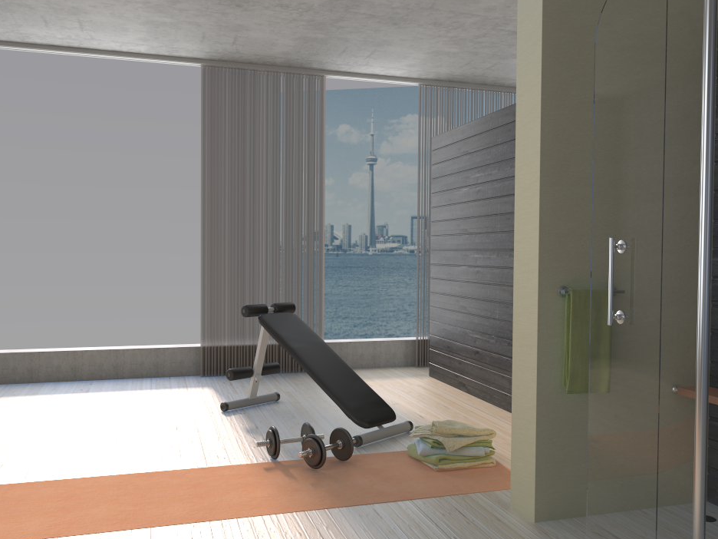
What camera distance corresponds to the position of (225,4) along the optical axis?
459 cm

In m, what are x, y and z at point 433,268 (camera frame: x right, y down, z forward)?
(0.66, -0.01, 6.05)

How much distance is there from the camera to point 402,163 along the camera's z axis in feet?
117

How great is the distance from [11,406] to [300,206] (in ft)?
9.29

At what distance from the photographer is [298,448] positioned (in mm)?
3834

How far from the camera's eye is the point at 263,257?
6.18 meters

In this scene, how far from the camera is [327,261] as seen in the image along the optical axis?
3665 centimetres

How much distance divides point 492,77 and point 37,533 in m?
5.33

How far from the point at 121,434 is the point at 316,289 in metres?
2.53

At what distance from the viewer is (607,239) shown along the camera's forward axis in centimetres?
239

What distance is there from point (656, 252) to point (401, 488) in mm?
1669

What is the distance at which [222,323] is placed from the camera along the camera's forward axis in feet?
19.8

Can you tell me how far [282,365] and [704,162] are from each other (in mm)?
4765

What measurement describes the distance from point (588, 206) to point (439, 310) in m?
3.16

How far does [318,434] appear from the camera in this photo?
3761 millimetres

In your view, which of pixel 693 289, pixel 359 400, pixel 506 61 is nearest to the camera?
pixel 693 289

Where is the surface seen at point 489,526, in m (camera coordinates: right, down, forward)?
(0.53, 1.04, 2.76)

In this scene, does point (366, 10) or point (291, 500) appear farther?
point (366, 10)

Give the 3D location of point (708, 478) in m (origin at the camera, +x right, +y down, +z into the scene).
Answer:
(1.03, 0.61, 1.99)

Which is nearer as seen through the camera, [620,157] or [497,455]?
[620,157]

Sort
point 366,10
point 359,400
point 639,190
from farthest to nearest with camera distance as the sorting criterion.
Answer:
point 366,10
point 359,400
point 639,190

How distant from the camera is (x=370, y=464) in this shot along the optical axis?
11.6ft

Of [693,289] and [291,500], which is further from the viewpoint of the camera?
[291,500]
